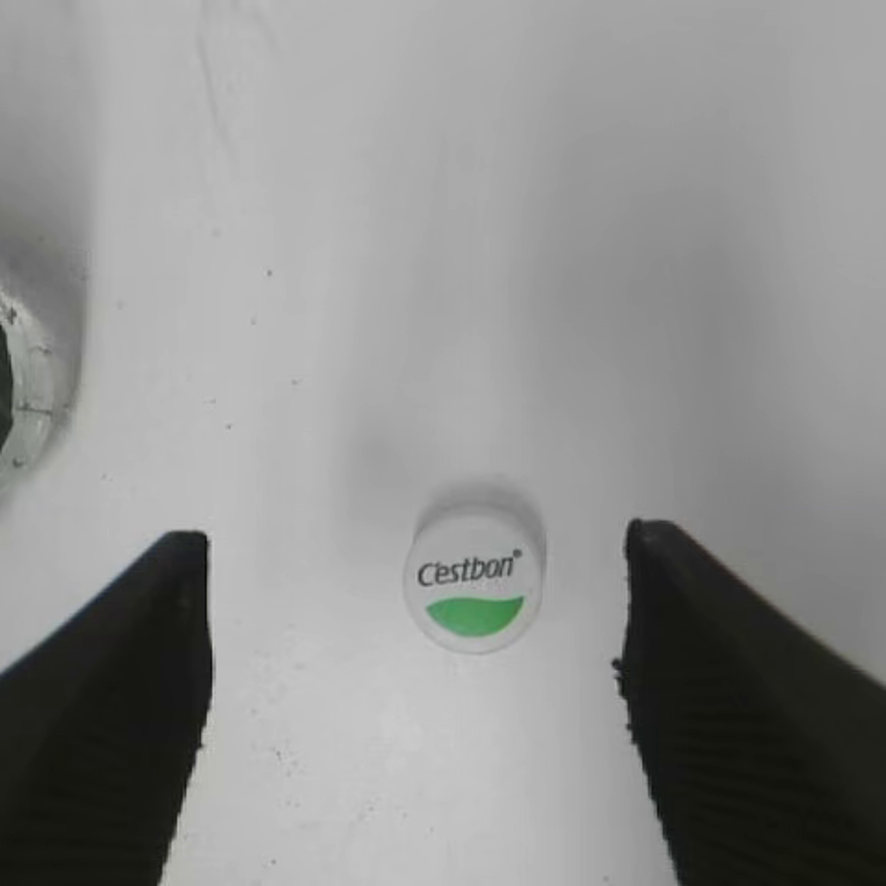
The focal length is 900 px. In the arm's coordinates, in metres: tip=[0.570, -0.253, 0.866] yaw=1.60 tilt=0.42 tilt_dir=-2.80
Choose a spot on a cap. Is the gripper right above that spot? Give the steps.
Cap: at (473, 597)
Where the gripper would land: (460, 513)
Offset right in the picture ≈ 0.003 m
Offset up in the picture ≈ -0.017 m
Picture right, in the arm's axes = (cos(yaw), sin(yaw)) = (cos(1.60), sin(1.60)) = (-0.029, 1.000)
Picture up, in the arm's axes = (-sin(yaw), cos(yaw)) = (-1.000, -0.029)
Move = offset right · picture right + offset up · picture up = 0.003 · (-0.029, 1.000) + (-0.017) · (-1.000, -0.029) = (0.017, 0.003) m
New position = tip + move = (0.570, -0.253) + (0.017, 0.003) = (0.587, -0.250) m
Length of the move = √(0.017² + 0.003²) = 0.017 m
Lined up (within 0.02 m)? 0.017 < 0.02, so yes
